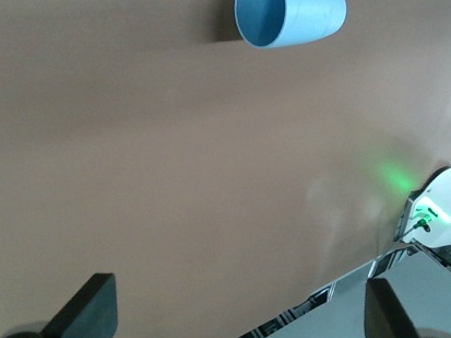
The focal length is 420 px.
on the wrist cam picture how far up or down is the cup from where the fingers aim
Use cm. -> 16.4 cm up in the tool frame.
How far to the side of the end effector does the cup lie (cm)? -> My estimate is 3.0 cm to the right.
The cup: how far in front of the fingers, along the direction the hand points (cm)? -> About 23.9 cm, forward only.
